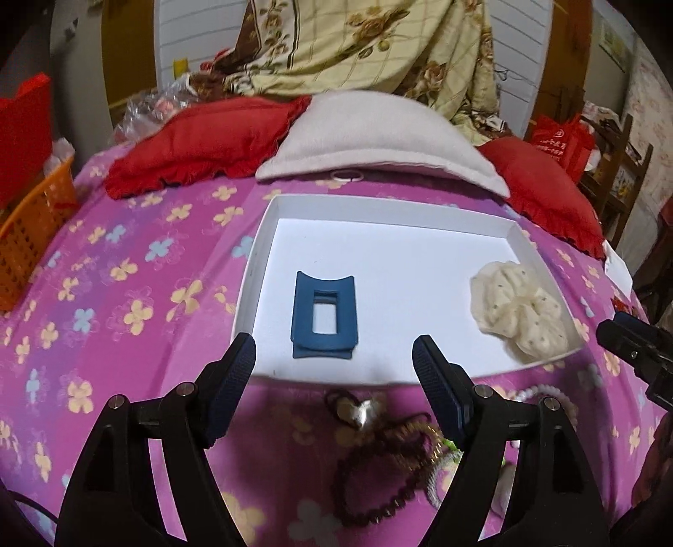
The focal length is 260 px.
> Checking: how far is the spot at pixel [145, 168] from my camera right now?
Around 33.9 centimeters.
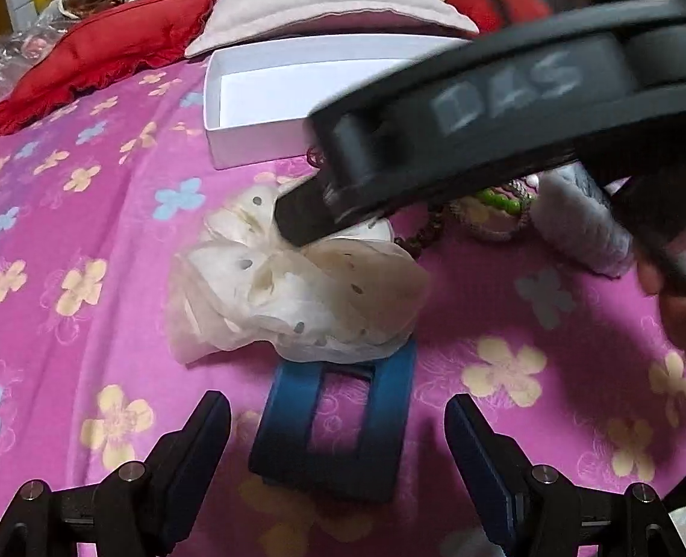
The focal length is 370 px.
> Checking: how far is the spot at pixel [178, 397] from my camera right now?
Around 14.2 centimeters.
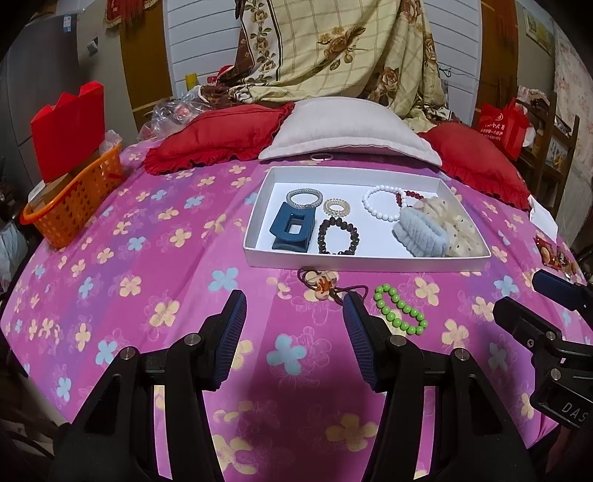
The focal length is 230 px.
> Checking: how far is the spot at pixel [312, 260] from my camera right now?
Around 25.4 centimeters.
